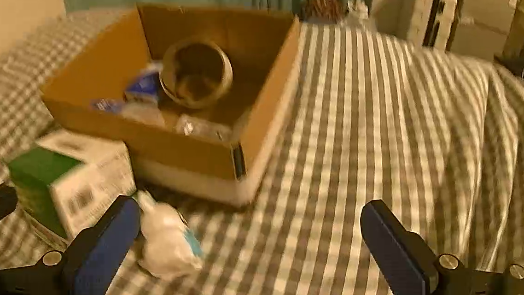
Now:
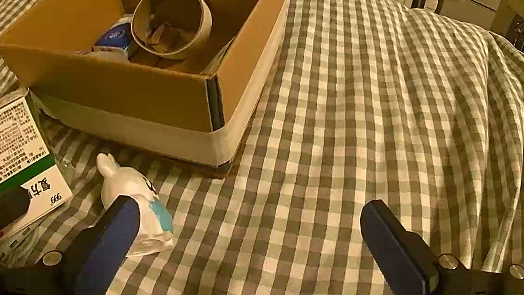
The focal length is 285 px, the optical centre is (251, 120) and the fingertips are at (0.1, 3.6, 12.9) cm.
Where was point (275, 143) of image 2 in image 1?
[287, 183]
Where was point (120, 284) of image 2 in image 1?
out of view
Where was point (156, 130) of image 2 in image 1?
[187, 176]
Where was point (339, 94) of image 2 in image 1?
[344, 139]
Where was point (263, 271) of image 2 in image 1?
[274, 289]
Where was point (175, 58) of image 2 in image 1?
[200, 107]
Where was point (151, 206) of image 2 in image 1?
[184, 236]
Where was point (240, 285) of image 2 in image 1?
out of view
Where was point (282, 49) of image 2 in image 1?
[295, 97]
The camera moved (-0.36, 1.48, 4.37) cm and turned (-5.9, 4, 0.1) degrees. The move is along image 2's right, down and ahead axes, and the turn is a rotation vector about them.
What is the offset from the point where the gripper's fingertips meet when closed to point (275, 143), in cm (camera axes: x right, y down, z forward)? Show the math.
Same point in image 1: (287, 183)
Lens distortion: small
With the camera's turn undone = (287, 183) rotated by (5.9, -4, -0.1) degrees = (267, 152)
Disparity in y = 152 − 143 = 9 px, too small to triangulate
Depth by eye ≈ 24.0 cm
Right of the camera = (x − centre x) × depth / focal length = (275 − 251) × 24.0 / 285 = 2.0 cm
Down from the camera = (y − centre y) × depth / focal length = (143 − 120) × 24.0 / 285 = 1.9 cm
From the fingertips = (right, down, depth) − fingertips = (2.0, 1.9, 24.0) − (0.1, 3.6, 12.9) = (1.9, -1.7, 11.1) cm
If I closed now, would that point be between the fingertips? no
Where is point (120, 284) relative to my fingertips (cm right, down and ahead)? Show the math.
Same point in image 1: out of view, so can't triangulate
Depth by eye ≈ 14.9 cm
Right of the camera ≈ -8.5 cm
Down from the camera ≈ 10.7 cm
From the fingertips = (right, down, depth) − fingertips = (-8.5, 10.7, 14.9) − (0.1, 3.6, 12.9) = (-8.6, 7.1, 2.0) cm
If I closed now, would that point be between the fingertips? no
